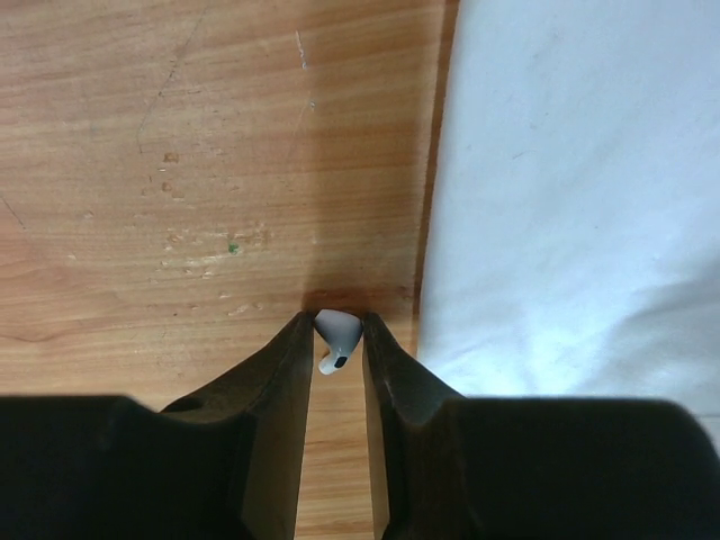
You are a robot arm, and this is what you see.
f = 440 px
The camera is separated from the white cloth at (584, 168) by 10.8cm.
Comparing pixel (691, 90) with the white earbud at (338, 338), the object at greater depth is the white earbud at (338, 338).
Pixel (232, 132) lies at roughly 10.9cm from the camera.
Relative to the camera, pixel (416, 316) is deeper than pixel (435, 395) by 7.1cm.
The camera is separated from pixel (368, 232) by 12.9cm.
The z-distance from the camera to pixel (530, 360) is 14.8cm.
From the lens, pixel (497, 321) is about 13.8cm away.
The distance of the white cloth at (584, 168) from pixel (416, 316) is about 7.0cm.
